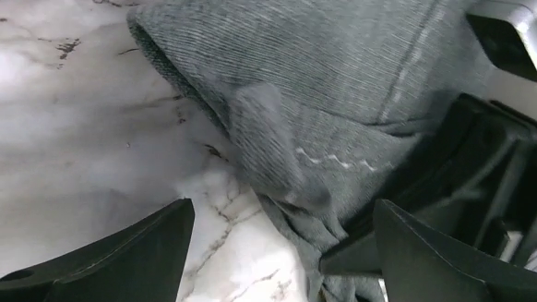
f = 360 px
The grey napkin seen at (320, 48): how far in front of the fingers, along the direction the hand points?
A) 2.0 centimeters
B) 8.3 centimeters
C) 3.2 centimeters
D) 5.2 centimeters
D) 5.2 centimeters
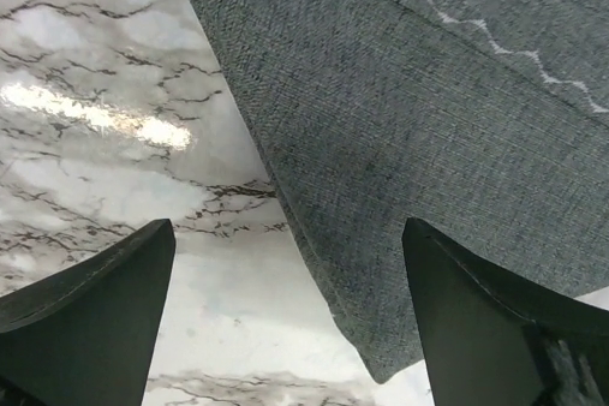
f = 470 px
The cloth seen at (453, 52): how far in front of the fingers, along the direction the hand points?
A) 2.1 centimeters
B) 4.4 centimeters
B) 4.4 centimeters
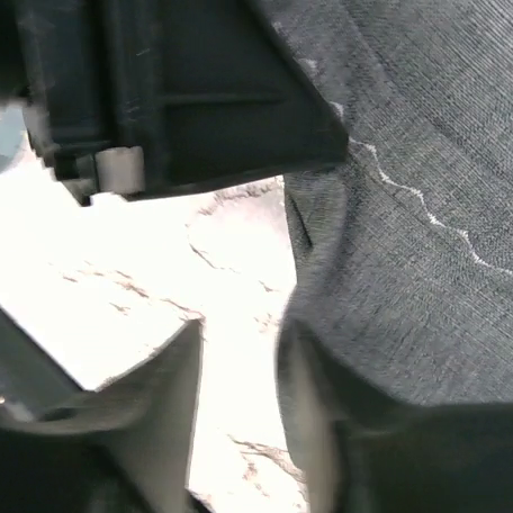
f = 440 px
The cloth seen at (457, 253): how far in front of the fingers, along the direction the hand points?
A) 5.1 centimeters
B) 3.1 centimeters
B) 3.1 centimeters
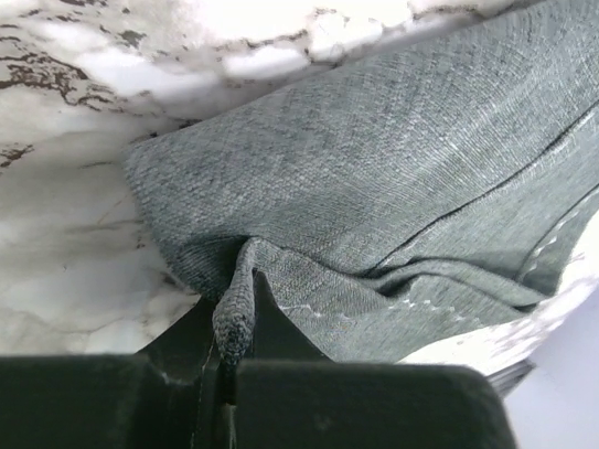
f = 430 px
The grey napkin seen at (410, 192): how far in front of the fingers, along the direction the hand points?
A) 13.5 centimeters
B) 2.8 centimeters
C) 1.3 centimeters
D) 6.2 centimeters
B) 2.8 centimeters
